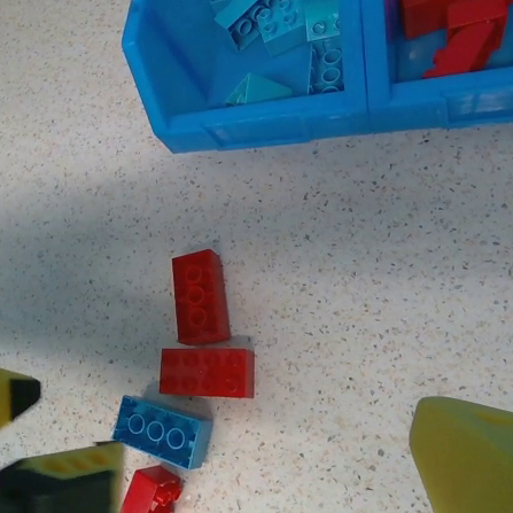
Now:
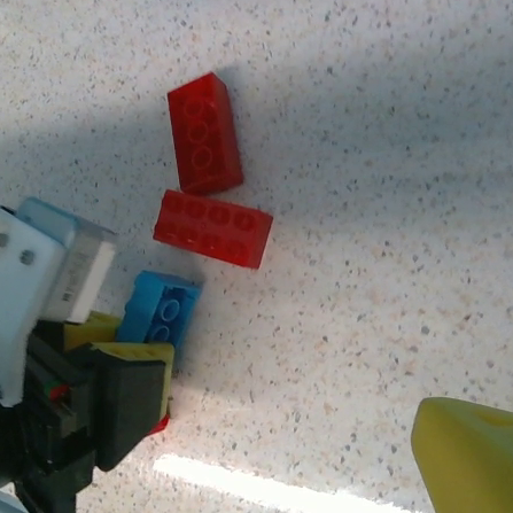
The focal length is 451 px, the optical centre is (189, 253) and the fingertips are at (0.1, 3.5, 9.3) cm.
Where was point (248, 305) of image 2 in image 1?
[238, 422]
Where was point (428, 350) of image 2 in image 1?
[383, 470]
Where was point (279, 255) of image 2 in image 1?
[265, 381]
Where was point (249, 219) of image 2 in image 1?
[238, 358]
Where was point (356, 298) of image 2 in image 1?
[326, 422]
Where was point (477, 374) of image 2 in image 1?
[421, 492]
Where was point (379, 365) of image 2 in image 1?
[345, 480]
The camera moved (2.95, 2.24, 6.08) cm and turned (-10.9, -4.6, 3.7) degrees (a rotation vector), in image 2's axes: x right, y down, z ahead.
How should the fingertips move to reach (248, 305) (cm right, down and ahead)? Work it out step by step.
In image 1: (238, 422)
Lens distortion: small
Corrected for the turn = (238, 422) rotated by (10.9, 4.6, -3.7) degrees = (279, 327)
Parallax in x = 279 - 248 = 31 px
Pixels from centre = 279 - 189 = 90 px
Depth = (focal length · move right - pixels from centre · move ahead) / parallax = (451 · 2.95 - 90 · 6.08) / 31 = (1330.45 - 547.2) / 31 = 783.25 / 31 = 25.3 cm
Right of the camera = (x - centre x) · depth / focal length = (248 - 189) · 25.3 / 451 = 3.3 cm
Down from the camera = (y - centre y) · depth / focal length = (305 - 253) · 25.3 / 451 = 2.9 cm
Offset = (right, down, depth) - fingertips = (3.3, 2.9, 25.3) - (0.1, 3.5, 9.3) = (3.2, -0.6, 16.0) cm
Between the fingers? no
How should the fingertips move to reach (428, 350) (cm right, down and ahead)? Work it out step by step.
In image 1: (383, 470)
Lens distortion: small, but the point shifts too little to triangulate reliably
Estimated depth ≈ 20.5 cm
Right of the camera ≈ 11.0 cm
Down from the camera ≈ 4.5 cm
Offset = (right, down, depth) - fingertips = (11.0, 4.5, 20.5) - (0.1, 3.5, 9.3) = (10.9, 1.0, 11.2) cm
Between the fingers? no
